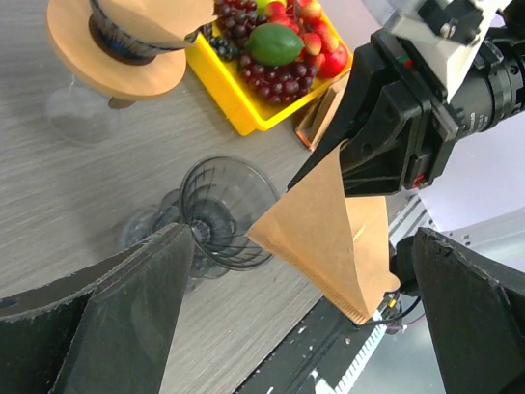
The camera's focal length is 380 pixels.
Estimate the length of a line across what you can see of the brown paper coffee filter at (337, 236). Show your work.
True size: about 9.6 cm
Edge pixels: (291, 189), (389, 291)
Apparent size = sqrt((389 - 291)^2 + (291 - 189)^2) = 141 px
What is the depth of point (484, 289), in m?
0.089
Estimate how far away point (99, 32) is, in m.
0.315
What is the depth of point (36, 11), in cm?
44.5
